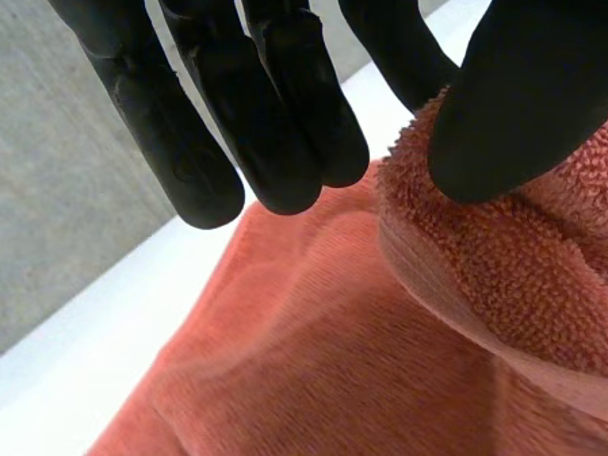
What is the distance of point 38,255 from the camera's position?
61.0 centimetres

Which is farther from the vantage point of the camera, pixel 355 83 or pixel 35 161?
pixel 355 83

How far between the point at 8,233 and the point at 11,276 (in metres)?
0.047

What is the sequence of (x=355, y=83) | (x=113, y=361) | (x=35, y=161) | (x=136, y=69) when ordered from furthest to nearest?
(x=355, y=83) → (x=35, y=161) → (x=113, y=361) → (x=136, y=69)

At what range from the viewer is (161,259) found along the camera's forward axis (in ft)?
1.856

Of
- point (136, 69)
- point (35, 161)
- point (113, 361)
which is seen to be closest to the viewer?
point (136, 69)

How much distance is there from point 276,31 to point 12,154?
54.5 cm

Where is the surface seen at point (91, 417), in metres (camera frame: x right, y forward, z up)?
(-0.139, 0.364, -0.125)

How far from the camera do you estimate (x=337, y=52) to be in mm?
793

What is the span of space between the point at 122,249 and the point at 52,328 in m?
0.120

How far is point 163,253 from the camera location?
0.581 metres

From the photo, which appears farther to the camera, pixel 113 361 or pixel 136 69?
pixel 113 361

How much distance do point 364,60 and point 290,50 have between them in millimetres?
719

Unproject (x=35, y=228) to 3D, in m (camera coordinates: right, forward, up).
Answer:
(-0.293, 0.608, 0.000)

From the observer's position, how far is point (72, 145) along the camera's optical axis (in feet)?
2.032

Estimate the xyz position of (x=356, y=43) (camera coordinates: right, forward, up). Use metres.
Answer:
(0.082, 0.810, 0.284)

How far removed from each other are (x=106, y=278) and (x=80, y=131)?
6.66 inches

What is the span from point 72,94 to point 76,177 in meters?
0.094

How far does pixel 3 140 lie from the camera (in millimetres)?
585

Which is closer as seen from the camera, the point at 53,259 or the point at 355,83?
the point at 53,259

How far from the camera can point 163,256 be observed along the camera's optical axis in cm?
57.2

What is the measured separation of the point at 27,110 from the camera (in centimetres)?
59.5

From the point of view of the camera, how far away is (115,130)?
25.25 inches
